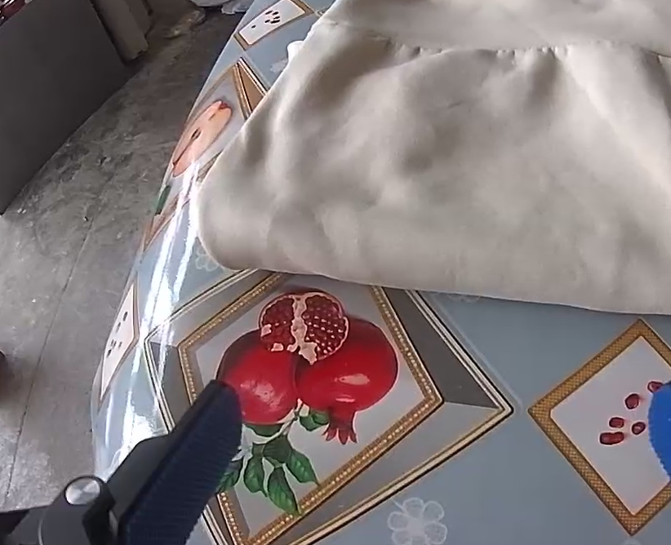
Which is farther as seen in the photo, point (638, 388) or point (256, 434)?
point (256, 434)

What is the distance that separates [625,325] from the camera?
0.615 feet

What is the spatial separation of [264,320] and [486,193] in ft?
0.387

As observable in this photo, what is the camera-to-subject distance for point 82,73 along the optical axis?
3.846 ft

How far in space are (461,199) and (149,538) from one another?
0.181 m

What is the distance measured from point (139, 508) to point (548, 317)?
17.8 centimetres

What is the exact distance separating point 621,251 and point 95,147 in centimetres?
127.6

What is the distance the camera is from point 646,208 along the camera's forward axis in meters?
0.182

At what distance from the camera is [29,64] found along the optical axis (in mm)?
1030

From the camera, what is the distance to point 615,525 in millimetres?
146

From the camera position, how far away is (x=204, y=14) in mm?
1389

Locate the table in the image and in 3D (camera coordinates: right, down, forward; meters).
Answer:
(440, 517), at (0.035, 0.092, 0.167)

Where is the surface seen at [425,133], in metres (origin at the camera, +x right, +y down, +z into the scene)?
(0.043, -0.068, 0.236)

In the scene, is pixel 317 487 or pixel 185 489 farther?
pixel 317 487

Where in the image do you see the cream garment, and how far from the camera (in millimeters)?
(603, 166), 202 millimeters

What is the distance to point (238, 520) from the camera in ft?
0.610

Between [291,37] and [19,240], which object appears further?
[19,240]

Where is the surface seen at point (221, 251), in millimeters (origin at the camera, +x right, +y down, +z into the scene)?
(-53, -9, 228)

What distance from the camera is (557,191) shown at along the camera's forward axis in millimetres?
203
